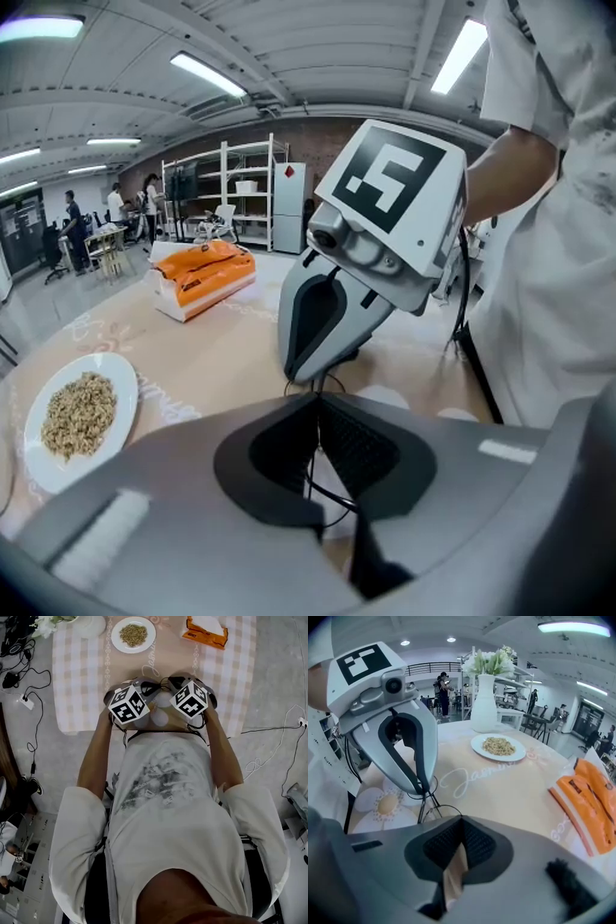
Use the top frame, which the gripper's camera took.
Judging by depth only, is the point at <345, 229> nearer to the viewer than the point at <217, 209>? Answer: Yes.
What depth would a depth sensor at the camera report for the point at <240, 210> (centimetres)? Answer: Roughly 323.0 cm.
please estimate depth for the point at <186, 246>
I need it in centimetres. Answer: Roughly 22.5 cm.
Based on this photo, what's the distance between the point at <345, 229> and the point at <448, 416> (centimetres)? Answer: Roughly 19.3 cm.
